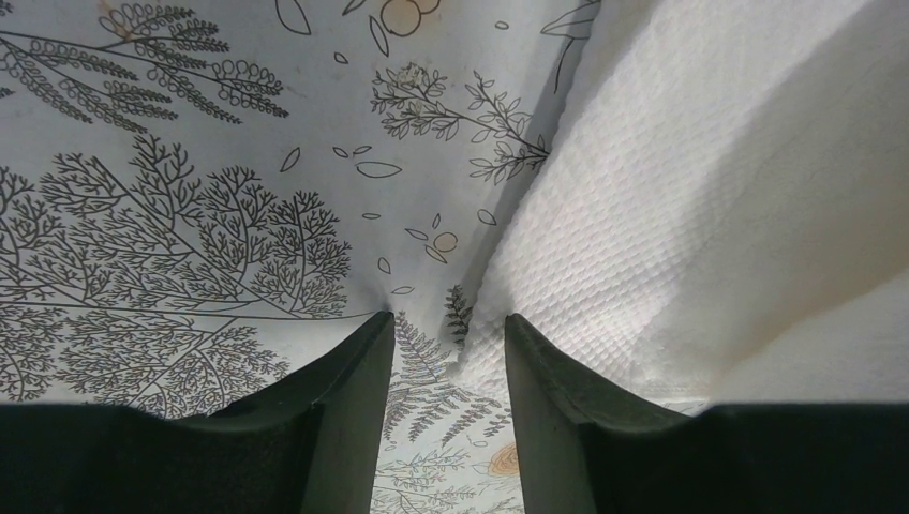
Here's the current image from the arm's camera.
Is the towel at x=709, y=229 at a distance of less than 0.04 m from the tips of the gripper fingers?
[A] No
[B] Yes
[A]
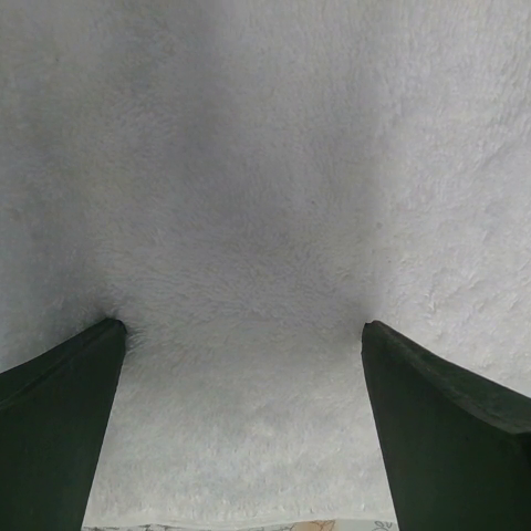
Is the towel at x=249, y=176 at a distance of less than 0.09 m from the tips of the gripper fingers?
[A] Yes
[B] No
[A]
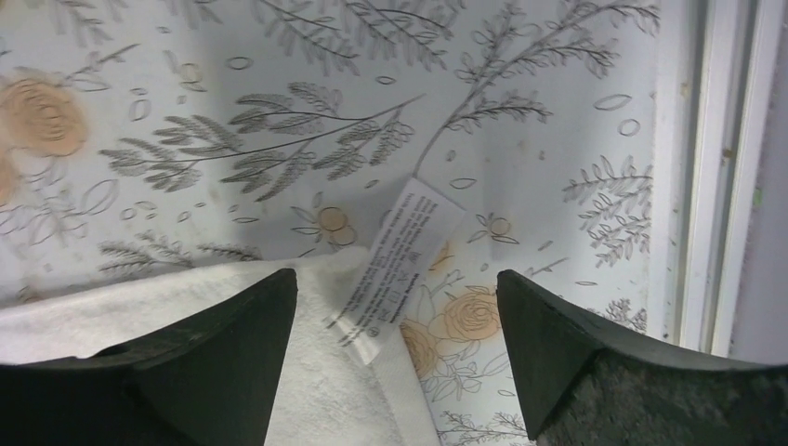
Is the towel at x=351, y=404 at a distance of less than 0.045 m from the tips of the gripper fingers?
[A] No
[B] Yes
[A]
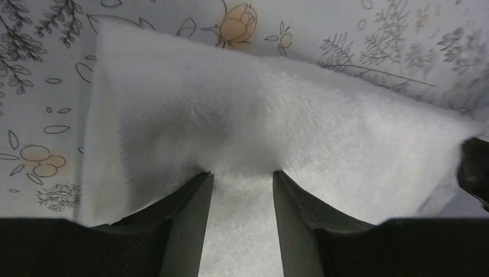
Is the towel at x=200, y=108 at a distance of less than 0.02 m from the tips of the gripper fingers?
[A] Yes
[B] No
[B]
